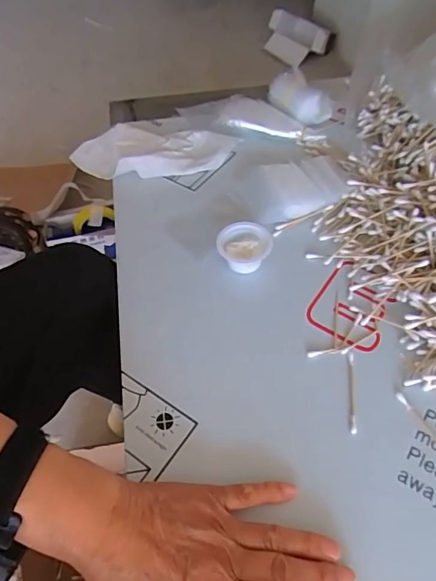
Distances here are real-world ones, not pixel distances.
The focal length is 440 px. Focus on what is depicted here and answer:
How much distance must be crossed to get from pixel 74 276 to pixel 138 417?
0.152 metres

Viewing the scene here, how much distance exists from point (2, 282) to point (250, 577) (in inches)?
12.28

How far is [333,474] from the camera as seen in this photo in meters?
0.338

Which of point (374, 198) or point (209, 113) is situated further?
point (209, 113)

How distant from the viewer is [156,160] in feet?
1.691

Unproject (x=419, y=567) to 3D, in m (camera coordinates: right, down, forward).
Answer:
(0.136, 0.187, 0.296)

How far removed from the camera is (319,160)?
0.511 meters

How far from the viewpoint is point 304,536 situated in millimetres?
294

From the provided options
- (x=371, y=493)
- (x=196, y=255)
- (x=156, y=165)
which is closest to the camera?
(x=371, y=493)

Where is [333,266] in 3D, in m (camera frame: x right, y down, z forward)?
(0.116, -0.024, 0.441)

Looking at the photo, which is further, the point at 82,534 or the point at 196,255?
the point at 196,255

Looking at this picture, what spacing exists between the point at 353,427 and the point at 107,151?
42.8 centimetres

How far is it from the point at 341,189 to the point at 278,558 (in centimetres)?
36.1

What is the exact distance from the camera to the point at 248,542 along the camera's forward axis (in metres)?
0.288

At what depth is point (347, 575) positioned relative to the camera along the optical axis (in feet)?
0.933

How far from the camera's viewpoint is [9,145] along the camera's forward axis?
4.887 feet

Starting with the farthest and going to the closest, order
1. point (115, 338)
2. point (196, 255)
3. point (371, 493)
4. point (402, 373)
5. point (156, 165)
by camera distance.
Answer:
point (156, 165) > point (196, 255) > point (115, 338) > point (402, 373) > point (371, 493)

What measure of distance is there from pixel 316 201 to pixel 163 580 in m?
0.376

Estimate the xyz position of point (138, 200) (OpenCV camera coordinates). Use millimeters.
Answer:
(-96, -108, 527)

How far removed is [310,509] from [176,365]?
0.174 meters

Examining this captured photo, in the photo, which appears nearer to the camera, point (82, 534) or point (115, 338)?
point (82, 534)

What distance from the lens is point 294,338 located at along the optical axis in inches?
15.97

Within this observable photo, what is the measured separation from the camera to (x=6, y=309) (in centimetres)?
40.5
